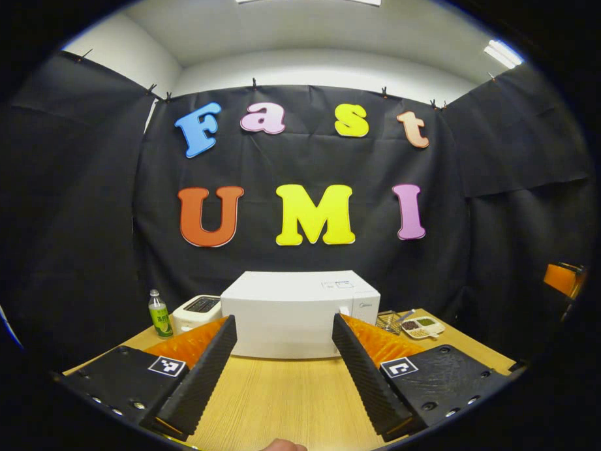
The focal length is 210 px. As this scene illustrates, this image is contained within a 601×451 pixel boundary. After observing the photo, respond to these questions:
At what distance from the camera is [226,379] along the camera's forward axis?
35.3 cm

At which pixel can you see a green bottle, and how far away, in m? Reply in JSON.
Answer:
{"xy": [159, 312], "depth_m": 0.475}

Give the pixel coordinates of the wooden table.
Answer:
(280, 399)

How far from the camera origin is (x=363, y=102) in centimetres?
93.3

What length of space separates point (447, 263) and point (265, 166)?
1037mm

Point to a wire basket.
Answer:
(391, 322)

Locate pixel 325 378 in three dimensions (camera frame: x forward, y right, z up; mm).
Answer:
(380, 68, -427)

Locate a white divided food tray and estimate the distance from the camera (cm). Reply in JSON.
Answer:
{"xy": [422, 327], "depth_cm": 56.5}

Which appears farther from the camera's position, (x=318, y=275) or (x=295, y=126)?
(x=295, y=126)

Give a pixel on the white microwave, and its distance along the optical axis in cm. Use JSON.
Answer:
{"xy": [299, 314], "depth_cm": 45.1}

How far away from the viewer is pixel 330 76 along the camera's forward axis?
0.939m

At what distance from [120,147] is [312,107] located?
969 mm

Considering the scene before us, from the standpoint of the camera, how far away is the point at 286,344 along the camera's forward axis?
0.462 metres

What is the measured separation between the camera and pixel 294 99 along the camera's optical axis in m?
0.903

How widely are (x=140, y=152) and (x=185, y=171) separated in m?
0.297

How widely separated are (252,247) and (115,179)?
0.726 m

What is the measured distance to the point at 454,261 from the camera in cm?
86.1

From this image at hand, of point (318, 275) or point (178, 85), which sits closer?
point (318, 275)

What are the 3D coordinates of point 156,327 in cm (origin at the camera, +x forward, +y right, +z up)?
(46.9, -45.1, -36.9)

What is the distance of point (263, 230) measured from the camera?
0.849 m

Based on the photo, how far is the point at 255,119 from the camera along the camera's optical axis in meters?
0.878

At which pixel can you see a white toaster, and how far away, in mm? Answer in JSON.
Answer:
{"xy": [195, 307], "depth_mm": 510}
